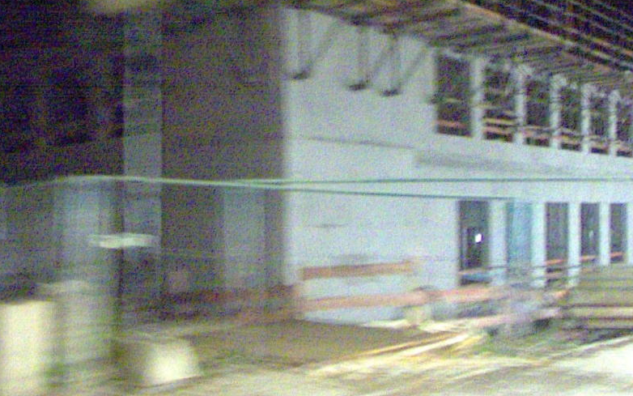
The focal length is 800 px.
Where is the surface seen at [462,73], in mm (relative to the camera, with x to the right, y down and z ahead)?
(3888, -3304, 24021)

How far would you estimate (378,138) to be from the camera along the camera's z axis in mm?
22134

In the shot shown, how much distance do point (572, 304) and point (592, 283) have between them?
4.14ft

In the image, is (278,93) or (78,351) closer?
(78,351)

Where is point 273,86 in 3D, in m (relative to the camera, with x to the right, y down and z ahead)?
(-1.05, -2.52, 19.26)

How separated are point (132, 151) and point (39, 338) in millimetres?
15606

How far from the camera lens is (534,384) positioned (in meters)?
9.22

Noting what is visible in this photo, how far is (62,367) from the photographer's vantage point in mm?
7011

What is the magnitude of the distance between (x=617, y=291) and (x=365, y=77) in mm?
7822

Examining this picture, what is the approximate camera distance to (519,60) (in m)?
28.9

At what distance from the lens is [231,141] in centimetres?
1994

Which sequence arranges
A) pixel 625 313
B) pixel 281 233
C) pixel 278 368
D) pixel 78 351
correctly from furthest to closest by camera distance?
pixel 281 233 > pixel 625 313 > pixel 278 368 > pixel 78 351

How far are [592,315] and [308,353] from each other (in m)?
8.11

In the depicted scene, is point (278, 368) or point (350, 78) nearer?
point (278, 368)

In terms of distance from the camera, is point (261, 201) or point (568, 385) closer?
point (568, 385)

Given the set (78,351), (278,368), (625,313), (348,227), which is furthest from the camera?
(348,227)

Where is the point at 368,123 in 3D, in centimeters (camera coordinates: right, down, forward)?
(126, -185, 2177)

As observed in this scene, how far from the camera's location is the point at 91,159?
23141mm

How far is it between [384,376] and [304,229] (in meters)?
10.5

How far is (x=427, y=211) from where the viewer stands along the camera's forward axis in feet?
79.3

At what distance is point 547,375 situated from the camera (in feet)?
32.5

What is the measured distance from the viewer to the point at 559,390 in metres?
8.85

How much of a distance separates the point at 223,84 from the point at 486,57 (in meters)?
10.4
